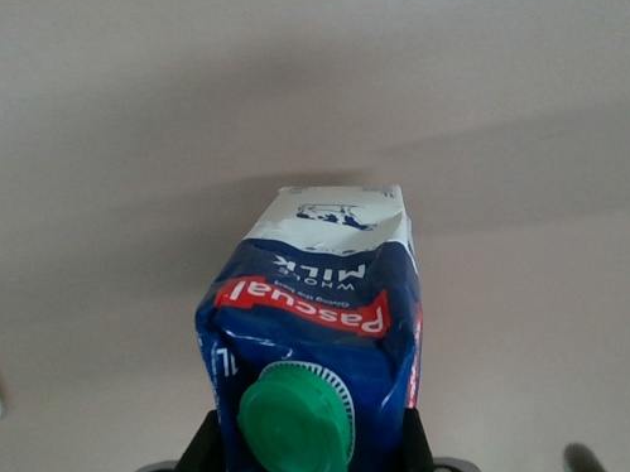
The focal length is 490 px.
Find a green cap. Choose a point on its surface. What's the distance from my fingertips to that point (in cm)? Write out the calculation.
Where the fingertips would meet: at (313, 430), depth ~ 16.4 cm
Green cap: at (296, 427), depth ~ 12.1 cm
Ahead = object depth - fingertip depth = 12.1 - 16.4 = -4.3 cm
Right of the fingertips ~ -0.1 cm
Down from the fingertips ~ -1.6 cm
Total distance = sqrt(ahead**2 + right**2 + down**2) = sqrt((-4.3)**2 + (-0.1)**2 + (-1.6)**2) = 4.6 cm
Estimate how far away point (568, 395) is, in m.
0.475
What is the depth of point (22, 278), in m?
0.435
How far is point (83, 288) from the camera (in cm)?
43.8
